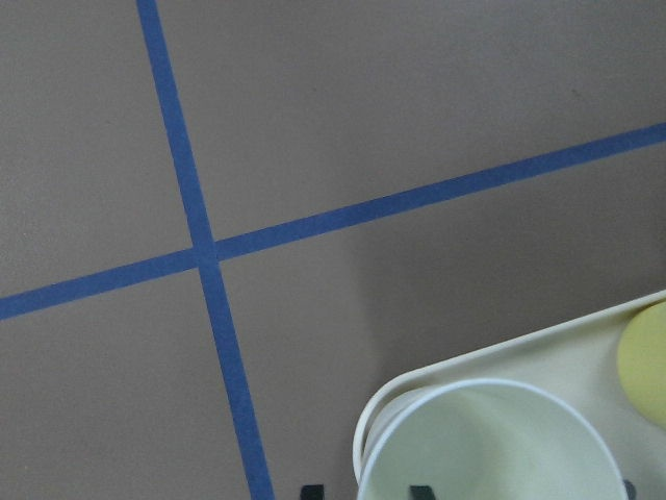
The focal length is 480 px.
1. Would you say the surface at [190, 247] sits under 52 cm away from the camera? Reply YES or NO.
YES.
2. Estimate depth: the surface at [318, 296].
22.8 cm.
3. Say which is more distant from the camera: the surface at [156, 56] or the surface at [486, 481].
The surface at [156, 56].
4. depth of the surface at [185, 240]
23.1 cm.
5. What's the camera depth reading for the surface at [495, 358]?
22.3 cm.
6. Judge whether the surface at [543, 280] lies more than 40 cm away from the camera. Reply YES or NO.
NO.
